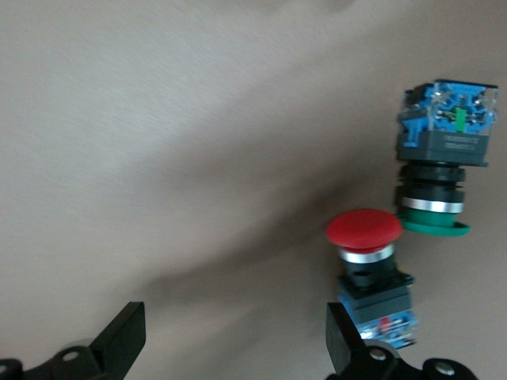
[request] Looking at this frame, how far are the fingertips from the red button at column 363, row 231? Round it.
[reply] 8 centimetres, roughly.
